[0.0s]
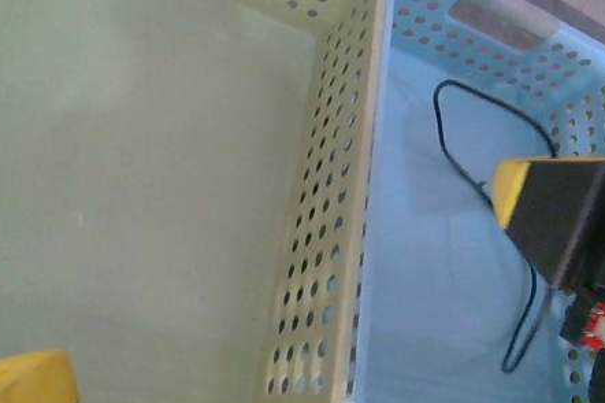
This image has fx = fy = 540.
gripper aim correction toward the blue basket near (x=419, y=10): right: 64 mm, up: 11 mm
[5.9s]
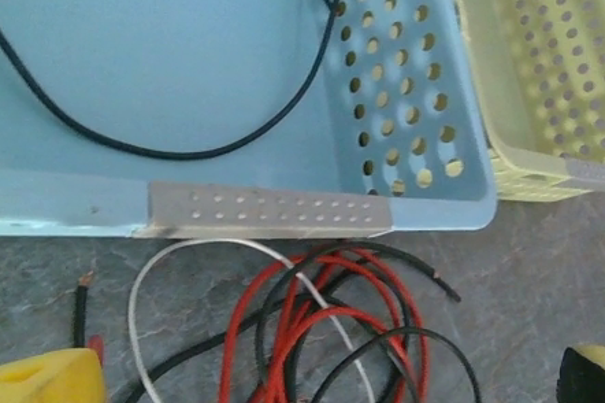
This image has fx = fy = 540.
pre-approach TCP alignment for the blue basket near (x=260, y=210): left: 18 mm, up: 4 mm
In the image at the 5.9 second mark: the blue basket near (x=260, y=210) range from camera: 139 mm
